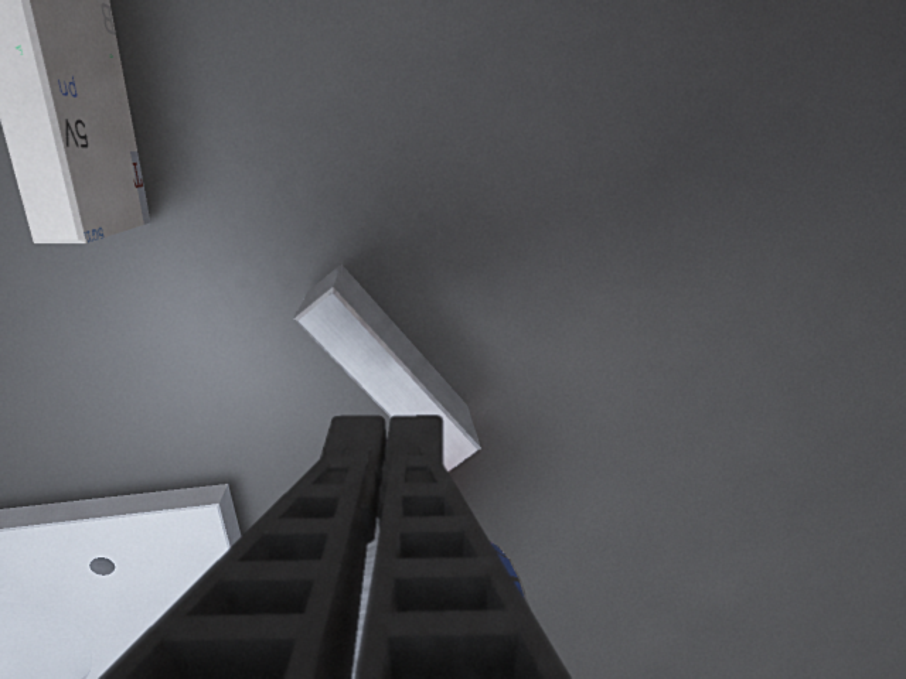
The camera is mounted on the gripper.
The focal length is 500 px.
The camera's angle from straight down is 22 degrees.
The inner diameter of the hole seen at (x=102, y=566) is 0.6 cm.
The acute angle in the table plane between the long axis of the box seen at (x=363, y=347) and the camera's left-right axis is 52 degrees.
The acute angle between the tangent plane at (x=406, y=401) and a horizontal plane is 0 degrees.
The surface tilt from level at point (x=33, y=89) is 0 degrees.
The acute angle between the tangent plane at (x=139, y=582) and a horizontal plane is 0 degrees.
